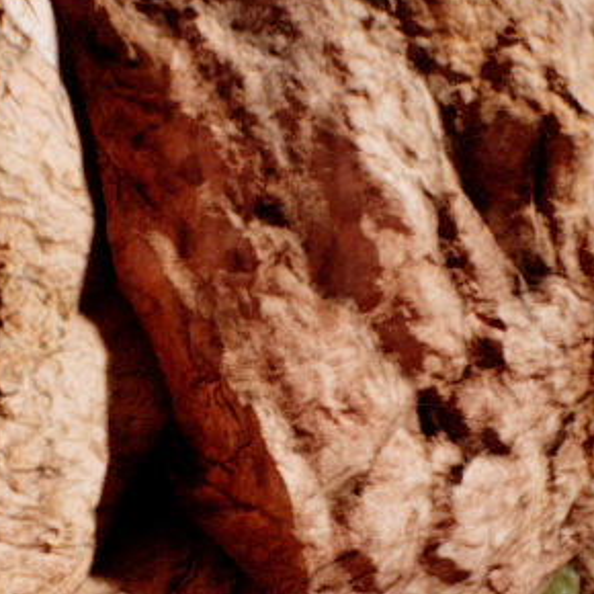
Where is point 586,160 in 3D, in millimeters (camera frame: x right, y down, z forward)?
(2326, -1031, 5581)

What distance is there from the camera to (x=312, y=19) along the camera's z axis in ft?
19.0

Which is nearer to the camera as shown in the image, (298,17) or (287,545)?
(287,545)

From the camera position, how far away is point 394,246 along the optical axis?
5.25 meters

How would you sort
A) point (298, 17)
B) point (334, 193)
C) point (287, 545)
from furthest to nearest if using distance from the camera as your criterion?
point (298, 17) → point (334, 193) → point (287, 545)

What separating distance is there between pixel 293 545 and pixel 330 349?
1.63 m

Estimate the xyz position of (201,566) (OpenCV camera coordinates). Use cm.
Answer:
(-87, 245, 559)

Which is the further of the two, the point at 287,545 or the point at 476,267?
the point at 476,267

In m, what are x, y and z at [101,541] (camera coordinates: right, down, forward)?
(-1.75, 2.19, 5.54)

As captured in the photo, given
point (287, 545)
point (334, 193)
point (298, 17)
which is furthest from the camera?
point (298, 17)

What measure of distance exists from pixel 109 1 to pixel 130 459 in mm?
3827

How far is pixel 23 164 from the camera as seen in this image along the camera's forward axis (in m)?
5.42

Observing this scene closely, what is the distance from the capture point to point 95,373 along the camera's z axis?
557 centimetres

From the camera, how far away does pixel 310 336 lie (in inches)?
208

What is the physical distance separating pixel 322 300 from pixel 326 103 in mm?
1527

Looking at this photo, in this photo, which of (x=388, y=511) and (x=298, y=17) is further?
(x=298, y=17)

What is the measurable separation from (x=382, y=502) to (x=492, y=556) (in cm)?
149

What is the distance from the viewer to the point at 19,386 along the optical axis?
17.0 feet

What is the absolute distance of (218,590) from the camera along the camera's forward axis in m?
5.45

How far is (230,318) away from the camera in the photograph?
17.8ft

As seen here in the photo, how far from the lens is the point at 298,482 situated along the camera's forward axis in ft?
16.6

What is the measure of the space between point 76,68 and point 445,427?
4418mm

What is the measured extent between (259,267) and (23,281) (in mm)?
1944
